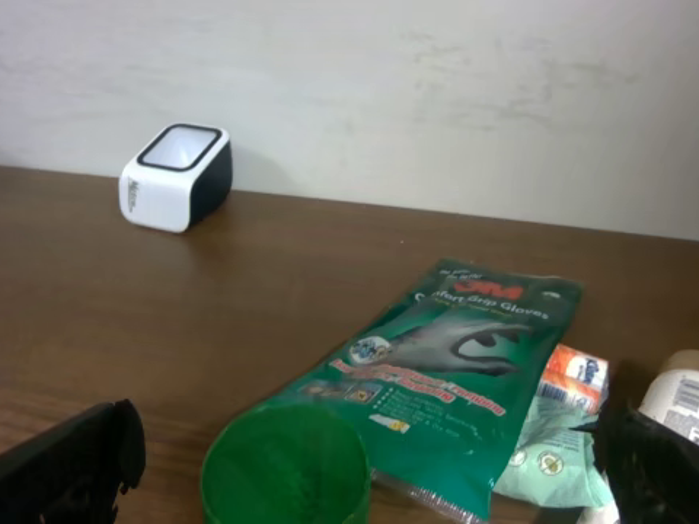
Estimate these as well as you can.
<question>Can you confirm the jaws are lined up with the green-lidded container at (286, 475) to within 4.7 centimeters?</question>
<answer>No</answer>
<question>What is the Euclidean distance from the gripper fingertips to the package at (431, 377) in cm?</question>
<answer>Around 20 centimeters</answer>
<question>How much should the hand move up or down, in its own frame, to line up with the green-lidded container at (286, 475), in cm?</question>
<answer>8 centimeters down</answer>
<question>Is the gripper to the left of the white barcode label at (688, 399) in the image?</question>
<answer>Yes</answer>
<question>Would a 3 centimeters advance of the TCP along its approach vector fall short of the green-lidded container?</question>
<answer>Yes</answer>
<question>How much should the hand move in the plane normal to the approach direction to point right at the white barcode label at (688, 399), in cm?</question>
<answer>20 centimeters right, then 12 centimeters down</answer>
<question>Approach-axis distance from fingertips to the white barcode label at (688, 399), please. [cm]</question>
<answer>Around 15 centimeters</answer>
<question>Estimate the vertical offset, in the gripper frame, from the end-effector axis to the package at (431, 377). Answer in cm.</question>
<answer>11 centimeters down</answer>
